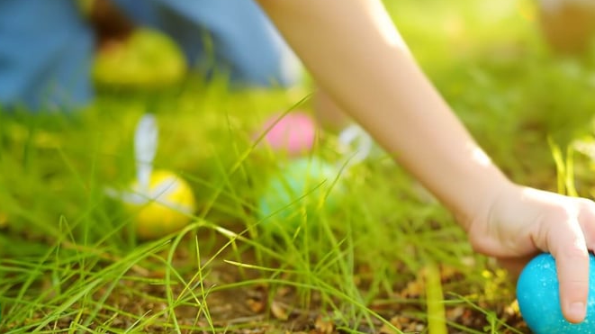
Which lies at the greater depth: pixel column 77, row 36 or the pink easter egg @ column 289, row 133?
Pixel column 77, row 36.

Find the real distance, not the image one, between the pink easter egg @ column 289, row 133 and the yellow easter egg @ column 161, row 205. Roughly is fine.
17 cm.

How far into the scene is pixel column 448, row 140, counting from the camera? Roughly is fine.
89 cm.

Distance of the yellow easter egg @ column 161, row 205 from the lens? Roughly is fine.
101 cm.

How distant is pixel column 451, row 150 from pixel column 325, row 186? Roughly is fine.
13 cm.

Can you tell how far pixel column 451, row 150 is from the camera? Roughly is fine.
89 cm.

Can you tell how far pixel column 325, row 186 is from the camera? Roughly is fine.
98 cm.

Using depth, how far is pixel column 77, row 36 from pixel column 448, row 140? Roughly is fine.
61 cm.

